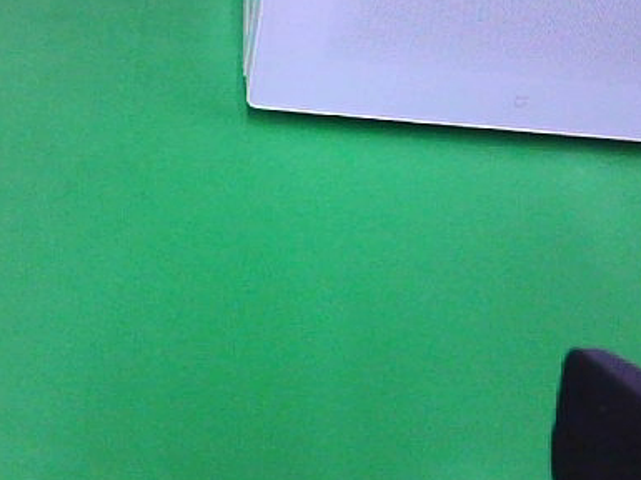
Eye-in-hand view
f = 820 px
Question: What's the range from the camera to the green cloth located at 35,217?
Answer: roughly 448 mm

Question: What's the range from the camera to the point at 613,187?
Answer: roughly 522 mm

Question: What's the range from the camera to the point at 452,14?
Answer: roughly 462 mm

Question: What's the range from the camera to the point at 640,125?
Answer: roughly 532 mm

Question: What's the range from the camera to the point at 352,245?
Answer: roughly 467 mm

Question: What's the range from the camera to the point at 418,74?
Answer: roughly 493 mm

